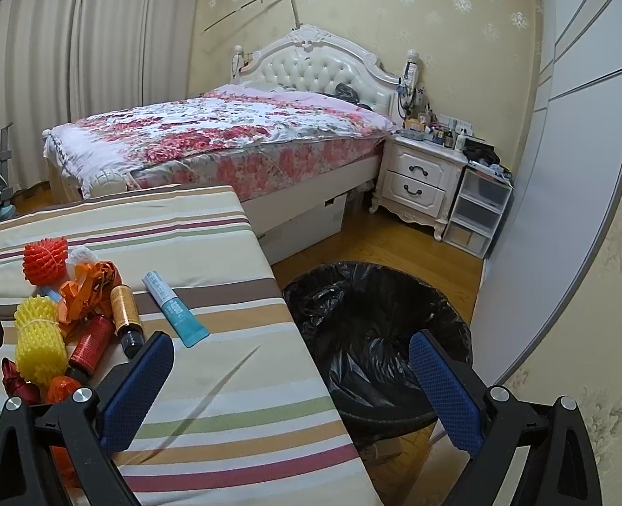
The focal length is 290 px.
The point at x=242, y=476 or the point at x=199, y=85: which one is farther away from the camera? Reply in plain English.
Of the point at x=242, y=476 and the point at x=199, y=85, the one farther from the camera is the point at x=199, y=85.
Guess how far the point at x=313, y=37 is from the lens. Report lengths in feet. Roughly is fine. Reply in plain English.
The point at x=313, y=37 has a depth from the camera of 6 ft.
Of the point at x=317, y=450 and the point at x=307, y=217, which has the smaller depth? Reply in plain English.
In the depth comparison of the point at x=317, y=450 and the point at x=307, y=217, the closer one is the point at x=317, y=450.
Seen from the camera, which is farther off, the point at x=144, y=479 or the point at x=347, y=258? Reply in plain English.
As for the point at x=144, y=479 and the point at x=347, y=258, the farther away is the point at x=347, y=258.
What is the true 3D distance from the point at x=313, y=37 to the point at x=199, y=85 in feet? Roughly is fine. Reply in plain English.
The vector from the point at x=313, y=37 to the point at x=199, y=85 has a length of 5 ft.
